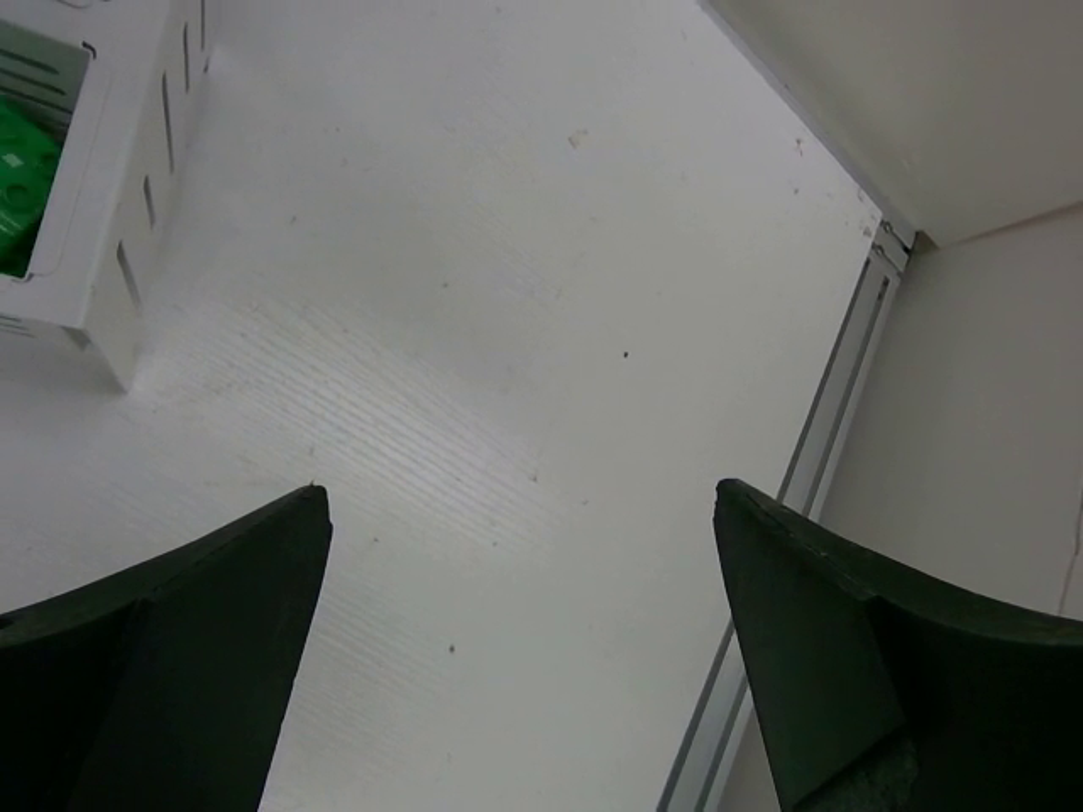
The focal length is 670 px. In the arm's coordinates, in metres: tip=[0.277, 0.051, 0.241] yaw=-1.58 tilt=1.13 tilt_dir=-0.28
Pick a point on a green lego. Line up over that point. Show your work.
Green lego: pixel (27, 151)
Where the gripper would land: (329, 520)
Gap right in the image: about -0.127 m
Gap up in the image: about 0.131 m
Image right, in the arm's axes = (cos(yaw), sin(yaw)) = (cos(-1.58), sin(-1.58)) = (-0.009, -1.000)
Image up, in the arm's axes = (-sin(yaw), cos(yaw)) = (1.000, -0.009)
Move = gap right * image right + gap up * image up = -0.127 * (-0.009, -1.000) + 0.131 * (1.000, -0.009) = (0.132, 0.126) m
Goal = tip + move = (0.277, 0.051) + (0.132, 0.126) = (0.409, 0.177) m
Length of the move = sqrt(0.132^2 + 0.126^2) = 0.182 m
Lined up already (within 0.02 m)? 0.182 >= 0.02, so no
